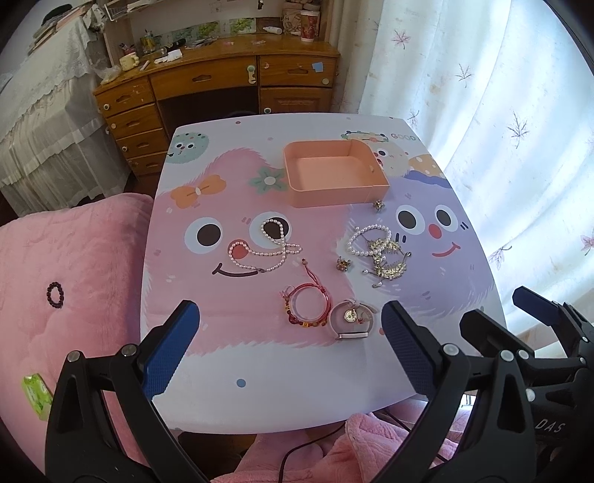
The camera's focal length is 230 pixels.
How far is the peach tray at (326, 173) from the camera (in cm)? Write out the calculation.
Real size ≈ 18.1 cm
Edges: (286, 175), (381, 168)
Size in the image = √((381 − 286)² + (175 − 168)²) = 95 px
Depth = focal length × real size / size in the image = 230 × 18.1 / 95 = 43.8 cm
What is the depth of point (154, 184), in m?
1.199
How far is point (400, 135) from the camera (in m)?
0.537
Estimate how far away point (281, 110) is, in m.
0.976
